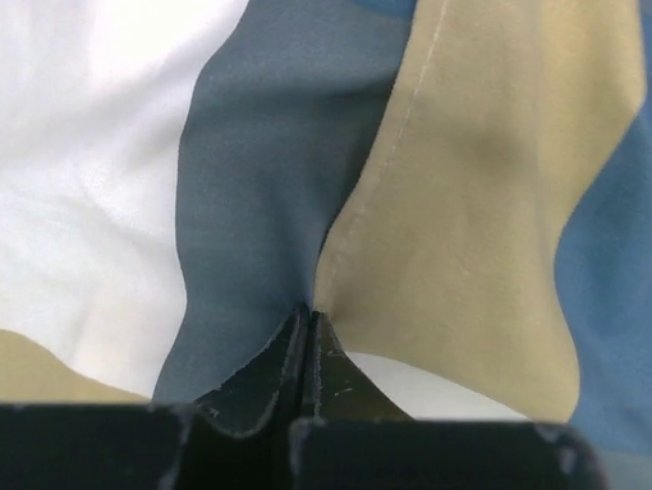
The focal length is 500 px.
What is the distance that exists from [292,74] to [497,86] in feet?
0.21

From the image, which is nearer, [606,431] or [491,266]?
[491,266]

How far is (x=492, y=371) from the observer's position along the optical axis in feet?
0.58

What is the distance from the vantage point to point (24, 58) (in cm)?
14.5

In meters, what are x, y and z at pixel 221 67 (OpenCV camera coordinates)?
(-0.031, -0.053, 0.152)

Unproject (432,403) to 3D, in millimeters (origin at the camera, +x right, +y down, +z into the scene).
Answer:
(39, 57, 179)

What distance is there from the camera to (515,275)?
0.17 meters

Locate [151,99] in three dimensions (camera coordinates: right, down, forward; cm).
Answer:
(-5.3, -4.5, 15.5)

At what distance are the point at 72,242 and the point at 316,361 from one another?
0.351 feet

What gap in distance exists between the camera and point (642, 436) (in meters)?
0.21

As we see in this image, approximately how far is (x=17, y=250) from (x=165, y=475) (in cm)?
15.7

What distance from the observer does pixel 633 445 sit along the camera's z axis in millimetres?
209

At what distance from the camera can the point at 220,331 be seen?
0.17 meters

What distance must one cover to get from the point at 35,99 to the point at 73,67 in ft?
0.05

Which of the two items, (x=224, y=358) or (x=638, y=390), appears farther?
(x=638, y=390)

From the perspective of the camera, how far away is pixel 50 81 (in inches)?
5.75

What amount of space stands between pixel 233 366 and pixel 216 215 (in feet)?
0.17

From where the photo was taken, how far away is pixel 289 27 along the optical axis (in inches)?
5.95

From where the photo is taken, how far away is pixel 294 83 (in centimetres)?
15.0

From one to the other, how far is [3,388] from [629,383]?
23.9 centimetres

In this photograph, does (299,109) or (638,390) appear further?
(638,390)
